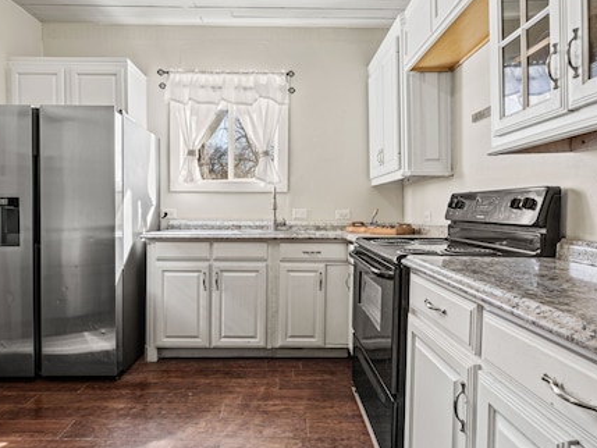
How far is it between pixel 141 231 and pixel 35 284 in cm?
75

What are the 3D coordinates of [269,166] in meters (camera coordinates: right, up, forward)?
(-0.25, 0.49, 3.87)

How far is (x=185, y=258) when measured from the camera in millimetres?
3202

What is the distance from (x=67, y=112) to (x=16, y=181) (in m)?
0.53

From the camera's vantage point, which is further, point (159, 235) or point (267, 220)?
point (267, 220)

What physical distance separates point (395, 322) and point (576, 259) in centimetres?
67

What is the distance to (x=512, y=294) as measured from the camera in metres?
1.03

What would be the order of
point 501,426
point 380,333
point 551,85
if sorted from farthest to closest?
point 380,333 > point 551,85 > point 501,426

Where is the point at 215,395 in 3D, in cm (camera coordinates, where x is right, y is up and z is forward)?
(-48, -98, 265)

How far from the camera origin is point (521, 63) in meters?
1.54

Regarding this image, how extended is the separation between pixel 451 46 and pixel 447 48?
0.9 inches

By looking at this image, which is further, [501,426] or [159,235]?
[159,235]

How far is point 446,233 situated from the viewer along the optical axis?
2.91m

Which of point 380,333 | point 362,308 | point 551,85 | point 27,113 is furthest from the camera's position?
point 27,113

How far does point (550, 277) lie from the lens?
1.29m

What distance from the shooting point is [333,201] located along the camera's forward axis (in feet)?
12.8

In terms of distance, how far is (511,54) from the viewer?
160 cm

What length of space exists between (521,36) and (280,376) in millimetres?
2317

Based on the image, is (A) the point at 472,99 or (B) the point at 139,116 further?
(B) the point at 139,116

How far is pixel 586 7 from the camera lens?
1203mm

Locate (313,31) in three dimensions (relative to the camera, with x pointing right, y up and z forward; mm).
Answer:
(129, 1633, 3871)

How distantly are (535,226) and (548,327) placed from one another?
1.04 metres

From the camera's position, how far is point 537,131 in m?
1.47
